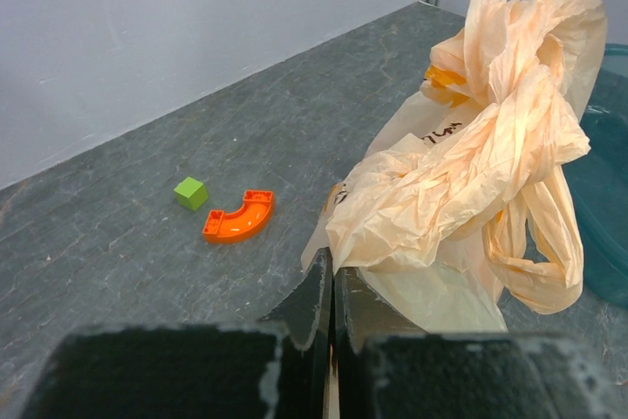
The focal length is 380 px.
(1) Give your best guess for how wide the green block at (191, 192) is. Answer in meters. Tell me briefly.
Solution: The width of the green block at (191, 192) is 0.034 m.
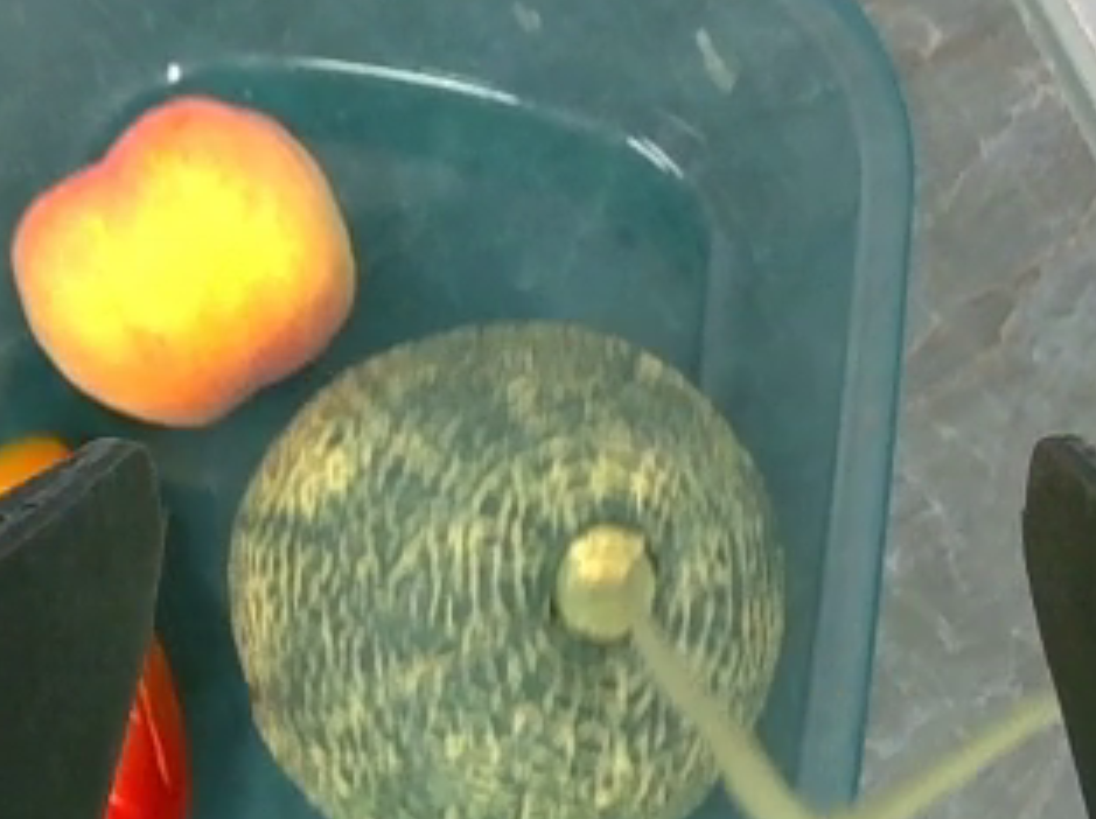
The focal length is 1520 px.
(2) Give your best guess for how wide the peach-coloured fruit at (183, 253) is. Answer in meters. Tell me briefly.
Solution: The width of the peach-coloured fruit at (183, 253) is 0.076 m.
